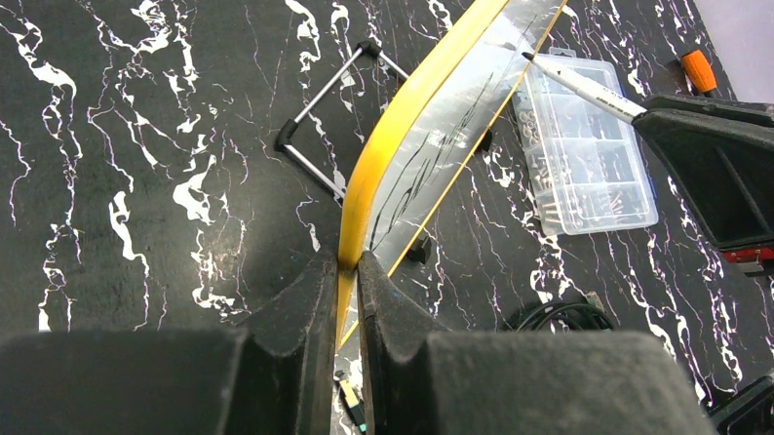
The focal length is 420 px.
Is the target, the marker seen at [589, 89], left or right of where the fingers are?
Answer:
Right
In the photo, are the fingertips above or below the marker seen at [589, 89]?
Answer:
Below
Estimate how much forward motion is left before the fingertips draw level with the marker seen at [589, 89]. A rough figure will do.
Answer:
Approximately 11 cm
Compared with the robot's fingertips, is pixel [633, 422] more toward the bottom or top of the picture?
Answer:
Bottom
